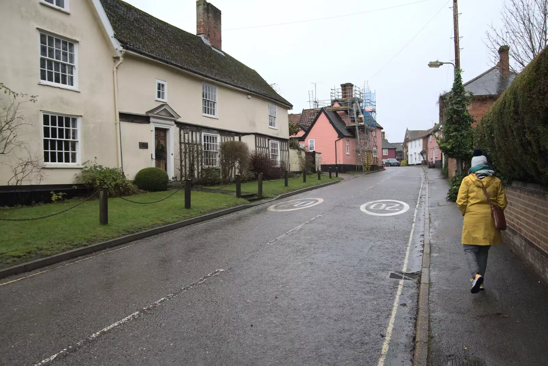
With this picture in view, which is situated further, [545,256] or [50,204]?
[50,204]

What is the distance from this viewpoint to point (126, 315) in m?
4.57

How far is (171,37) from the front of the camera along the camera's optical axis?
2077cm

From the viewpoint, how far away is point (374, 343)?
3869 millimetres

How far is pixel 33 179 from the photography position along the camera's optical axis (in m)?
12.5

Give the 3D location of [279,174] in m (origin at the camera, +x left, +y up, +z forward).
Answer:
(-0.42, 0.56, 26.06)

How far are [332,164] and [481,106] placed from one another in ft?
61.7

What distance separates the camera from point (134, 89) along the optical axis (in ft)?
53.8

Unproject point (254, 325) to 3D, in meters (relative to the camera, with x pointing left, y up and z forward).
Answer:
(0.22, -1.62, 4.25)

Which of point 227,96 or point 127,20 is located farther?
point 227,96

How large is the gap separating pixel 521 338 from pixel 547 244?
7.11 ft

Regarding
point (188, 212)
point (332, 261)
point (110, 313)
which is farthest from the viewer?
point (188, 212)

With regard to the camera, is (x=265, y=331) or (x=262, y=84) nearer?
(x=265, y=331)

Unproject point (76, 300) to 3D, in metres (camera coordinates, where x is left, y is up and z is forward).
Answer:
(2.72, -1.61, 5.15)

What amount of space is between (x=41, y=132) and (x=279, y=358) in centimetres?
1275

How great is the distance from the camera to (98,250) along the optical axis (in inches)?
321

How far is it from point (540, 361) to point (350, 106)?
41994 millimetres

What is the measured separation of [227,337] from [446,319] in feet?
8.37

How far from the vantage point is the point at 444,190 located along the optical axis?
1872 centimetres

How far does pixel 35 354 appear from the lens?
3660 mm

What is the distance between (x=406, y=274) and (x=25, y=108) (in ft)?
41.8

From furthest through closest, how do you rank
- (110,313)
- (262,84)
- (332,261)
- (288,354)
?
(262,84)
(332,261)
(110,313)
(288,354)

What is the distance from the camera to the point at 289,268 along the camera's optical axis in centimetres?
645
